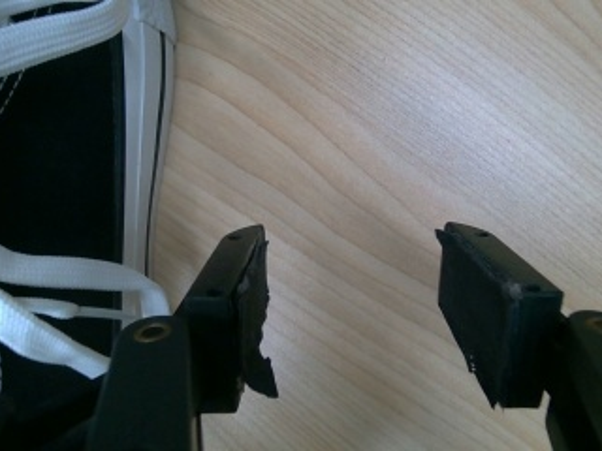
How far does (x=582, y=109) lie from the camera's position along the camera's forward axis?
153 mm

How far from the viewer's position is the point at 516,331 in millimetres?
68

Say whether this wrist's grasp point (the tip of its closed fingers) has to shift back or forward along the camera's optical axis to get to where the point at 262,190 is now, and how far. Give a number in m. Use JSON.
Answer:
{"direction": "forward", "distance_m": 0.051}

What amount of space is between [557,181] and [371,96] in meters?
0.08

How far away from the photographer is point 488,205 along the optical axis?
0.16m

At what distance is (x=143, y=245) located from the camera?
6.02 inches

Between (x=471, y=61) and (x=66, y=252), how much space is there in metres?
0.16

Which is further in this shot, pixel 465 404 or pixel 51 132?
pixel 465 404

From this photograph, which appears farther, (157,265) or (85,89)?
(157,265)

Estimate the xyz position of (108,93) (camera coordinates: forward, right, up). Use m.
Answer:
(0.134, -0.062, 0.043)

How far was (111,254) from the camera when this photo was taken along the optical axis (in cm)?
13.3

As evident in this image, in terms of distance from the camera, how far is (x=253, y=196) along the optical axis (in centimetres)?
16.3

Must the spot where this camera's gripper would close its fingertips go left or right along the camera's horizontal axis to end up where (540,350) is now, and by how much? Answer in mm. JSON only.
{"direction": "right", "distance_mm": 27}

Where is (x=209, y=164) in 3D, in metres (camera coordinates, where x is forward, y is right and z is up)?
(0.165, -0.036, 0.024)

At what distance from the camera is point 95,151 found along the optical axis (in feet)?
0.43

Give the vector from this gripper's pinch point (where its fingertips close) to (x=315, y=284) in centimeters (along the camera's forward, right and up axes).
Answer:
(4.9, -0.9, -1.7)

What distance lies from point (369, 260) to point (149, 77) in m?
0.10

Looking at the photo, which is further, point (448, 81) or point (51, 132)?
point (448, 81)

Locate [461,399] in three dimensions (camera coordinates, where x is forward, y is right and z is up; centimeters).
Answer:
(15.5, 6.2, -6.8)

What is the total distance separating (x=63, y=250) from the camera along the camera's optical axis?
0.404ft

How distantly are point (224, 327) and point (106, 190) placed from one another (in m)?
0.08

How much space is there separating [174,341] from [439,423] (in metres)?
0.13

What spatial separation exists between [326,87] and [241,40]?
1.54 inches

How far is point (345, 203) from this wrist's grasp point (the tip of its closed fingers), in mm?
51

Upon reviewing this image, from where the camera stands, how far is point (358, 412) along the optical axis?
15.8cm
